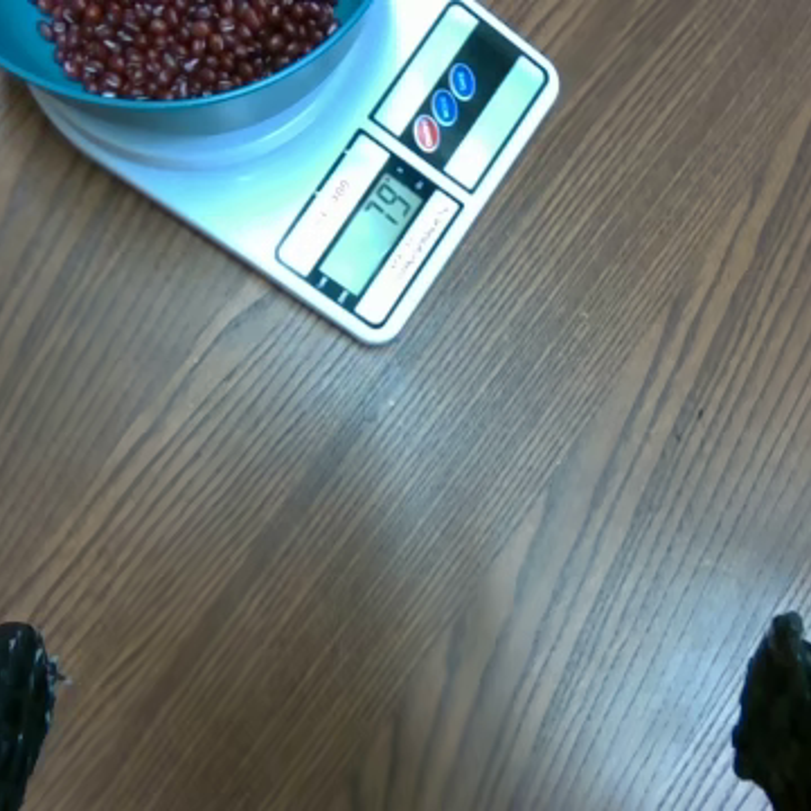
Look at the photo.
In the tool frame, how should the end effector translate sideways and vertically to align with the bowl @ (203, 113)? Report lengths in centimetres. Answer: 6.7 cm left, 5.3 cm up
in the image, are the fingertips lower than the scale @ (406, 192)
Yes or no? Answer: Yes
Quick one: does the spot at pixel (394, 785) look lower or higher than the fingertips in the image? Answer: Lower
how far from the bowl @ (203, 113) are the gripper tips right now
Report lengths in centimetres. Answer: Around 20.7 cm
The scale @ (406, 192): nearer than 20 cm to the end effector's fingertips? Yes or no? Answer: No
